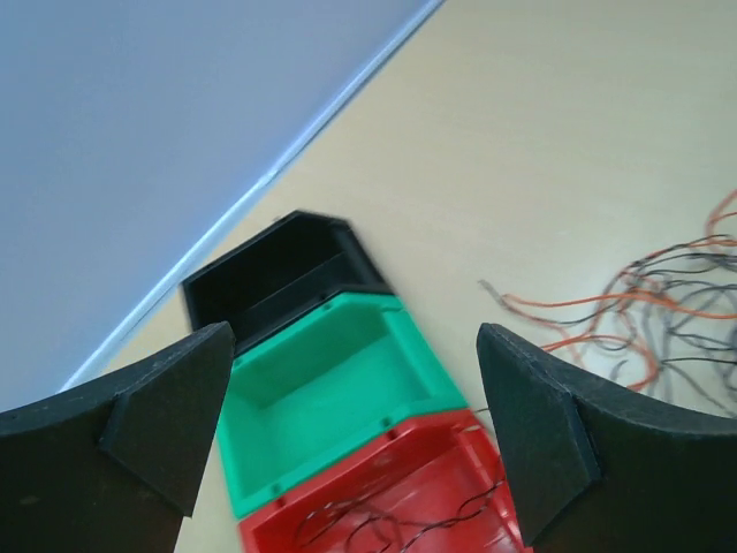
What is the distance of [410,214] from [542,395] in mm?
424

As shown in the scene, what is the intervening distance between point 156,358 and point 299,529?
0.260m

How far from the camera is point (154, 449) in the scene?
9.6 cm

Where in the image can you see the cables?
(662, 294)

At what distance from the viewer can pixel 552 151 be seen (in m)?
0.486

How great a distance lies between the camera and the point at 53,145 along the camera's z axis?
43.5 cm

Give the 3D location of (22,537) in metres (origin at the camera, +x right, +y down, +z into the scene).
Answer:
(-0.050, 0.036, 0.064)

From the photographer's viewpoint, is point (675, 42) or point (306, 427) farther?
point (675, 42)

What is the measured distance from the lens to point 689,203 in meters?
0.403

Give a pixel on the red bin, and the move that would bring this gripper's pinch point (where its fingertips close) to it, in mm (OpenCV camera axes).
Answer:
[426,455], offset (48, 116, 196)

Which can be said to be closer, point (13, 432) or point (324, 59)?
point (13, 432)

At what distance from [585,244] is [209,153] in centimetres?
44.5

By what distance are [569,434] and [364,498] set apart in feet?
0.996

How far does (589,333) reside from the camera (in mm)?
372

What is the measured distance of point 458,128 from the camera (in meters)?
0.553

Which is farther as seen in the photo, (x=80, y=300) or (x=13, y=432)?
(x=80, y=300)

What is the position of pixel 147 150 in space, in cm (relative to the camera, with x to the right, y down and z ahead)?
(-25.2, -14.9, 50.4)

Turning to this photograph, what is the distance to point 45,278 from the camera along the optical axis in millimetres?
477

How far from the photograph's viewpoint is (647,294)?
0.372m
